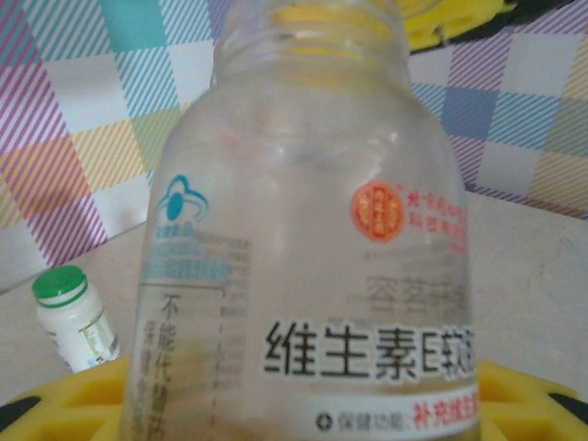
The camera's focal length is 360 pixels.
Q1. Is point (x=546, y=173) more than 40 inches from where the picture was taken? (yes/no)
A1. no

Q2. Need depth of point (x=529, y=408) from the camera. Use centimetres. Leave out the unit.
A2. 5.7

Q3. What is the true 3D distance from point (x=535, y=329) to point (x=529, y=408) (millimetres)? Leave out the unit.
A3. 399

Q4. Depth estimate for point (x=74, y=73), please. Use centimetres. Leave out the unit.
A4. 45.4

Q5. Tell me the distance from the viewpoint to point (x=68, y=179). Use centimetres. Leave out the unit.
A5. 48.3

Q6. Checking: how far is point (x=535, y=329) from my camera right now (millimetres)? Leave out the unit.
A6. 378

